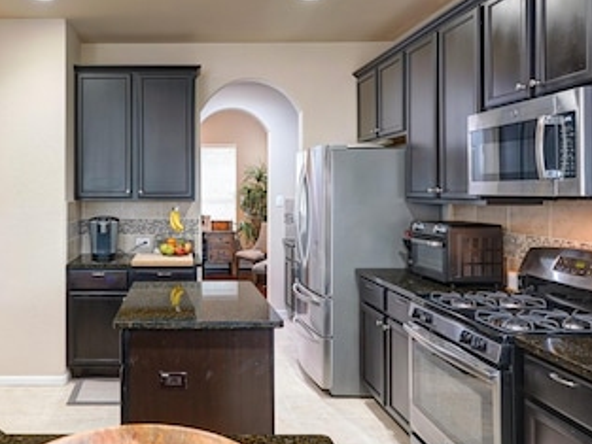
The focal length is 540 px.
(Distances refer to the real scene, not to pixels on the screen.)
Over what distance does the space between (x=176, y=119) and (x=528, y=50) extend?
2.48 meters

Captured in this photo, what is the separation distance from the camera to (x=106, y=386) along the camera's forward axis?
3788 millimetres

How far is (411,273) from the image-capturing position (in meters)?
3.77

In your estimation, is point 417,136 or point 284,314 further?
point 284,314

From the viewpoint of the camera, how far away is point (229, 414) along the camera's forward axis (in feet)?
7.45

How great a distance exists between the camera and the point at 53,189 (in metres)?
3.63

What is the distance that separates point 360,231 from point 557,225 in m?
1.18

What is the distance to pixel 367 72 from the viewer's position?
445 centimetres

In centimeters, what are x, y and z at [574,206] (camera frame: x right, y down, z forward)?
(129, -10, 295)

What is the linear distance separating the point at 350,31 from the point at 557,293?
2.49 meters

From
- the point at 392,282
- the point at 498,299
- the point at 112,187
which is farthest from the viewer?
the point at 112,187

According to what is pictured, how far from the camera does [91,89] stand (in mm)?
3959

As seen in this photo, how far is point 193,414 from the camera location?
2236 millimetres

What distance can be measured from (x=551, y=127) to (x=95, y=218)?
3.21 m

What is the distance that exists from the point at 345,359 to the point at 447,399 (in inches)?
49.7

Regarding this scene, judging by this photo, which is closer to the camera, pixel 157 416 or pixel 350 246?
pixel 157 416

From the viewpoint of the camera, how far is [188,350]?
2201 mm

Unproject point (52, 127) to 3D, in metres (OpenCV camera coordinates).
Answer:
(-1.79, -0.69, 3.60)

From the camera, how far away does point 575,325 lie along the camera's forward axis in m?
2.42

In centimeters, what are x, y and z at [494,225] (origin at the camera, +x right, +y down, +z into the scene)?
(110, 0, 345)

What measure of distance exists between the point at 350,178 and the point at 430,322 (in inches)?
51.2

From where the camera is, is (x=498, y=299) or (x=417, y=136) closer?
(x=498, y=299)

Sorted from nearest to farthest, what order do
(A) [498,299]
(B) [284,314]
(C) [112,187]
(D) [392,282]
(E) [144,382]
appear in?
1. (E) [144,382]
2. (A) [498,299]
3. (D) [392,282]
4. (C) [112,187]
5. (B) [284,314]
